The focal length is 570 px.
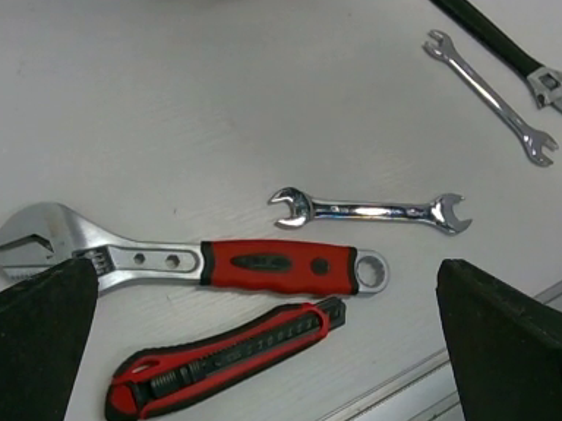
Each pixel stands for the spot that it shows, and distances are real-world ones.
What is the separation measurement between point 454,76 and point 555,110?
0.327ft

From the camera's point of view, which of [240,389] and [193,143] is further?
[193,143]

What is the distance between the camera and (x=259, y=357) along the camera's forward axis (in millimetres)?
349

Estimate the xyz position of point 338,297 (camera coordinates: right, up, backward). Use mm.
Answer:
(38, -57, -379)

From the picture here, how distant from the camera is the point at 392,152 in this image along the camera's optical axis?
43.5cm

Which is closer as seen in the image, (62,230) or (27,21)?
(62,230)

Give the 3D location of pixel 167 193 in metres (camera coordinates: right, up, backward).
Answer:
(-0.075, 0.011, -0.379)

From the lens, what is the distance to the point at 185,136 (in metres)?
0.39

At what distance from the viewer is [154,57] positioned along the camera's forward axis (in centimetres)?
40.4

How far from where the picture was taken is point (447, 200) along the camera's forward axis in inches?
16.99

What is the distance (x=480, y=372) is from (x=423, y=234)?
0.31 meters

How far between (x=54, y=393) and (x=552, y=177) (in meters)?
0.45

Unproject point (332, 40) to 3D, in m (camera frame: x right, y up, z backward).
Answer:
(0.041, 0.134, -0.449)

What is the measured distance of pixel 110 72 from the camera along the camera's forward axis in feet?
1.28

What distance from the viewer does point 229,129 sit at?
1.325 feet

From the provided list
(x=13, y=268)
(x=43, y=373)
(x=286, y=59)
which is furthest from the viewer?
(x=286, y=59)

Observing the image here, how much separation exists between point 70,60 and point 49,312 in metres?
0.30

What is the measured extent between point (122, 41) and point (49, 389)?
0.33 m

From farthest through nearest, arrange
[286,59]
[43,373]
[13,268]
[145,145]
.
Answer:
1. [286,59]
2. [145,145]
3. [13,268]
4. [43,373]

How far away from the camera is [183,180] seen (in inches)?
15.15

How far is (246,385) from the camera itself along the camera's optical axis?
1.174ft

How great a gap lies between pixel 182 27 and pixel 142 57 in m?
0.04

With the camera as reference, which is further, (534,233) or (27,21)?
(534,233)
